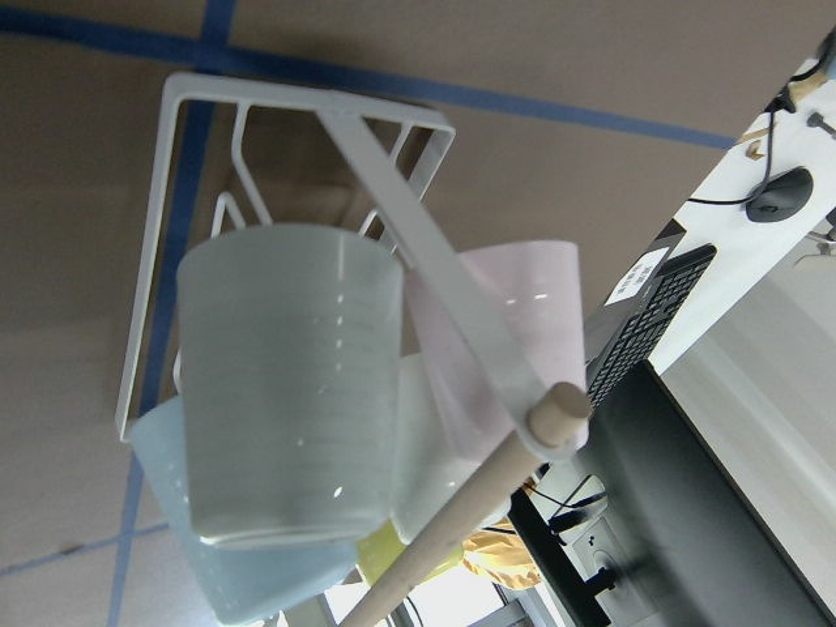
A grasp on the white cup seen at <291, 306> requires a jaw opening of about 64 millimeters.
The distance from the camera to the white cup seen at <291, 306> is 169 millimeters.
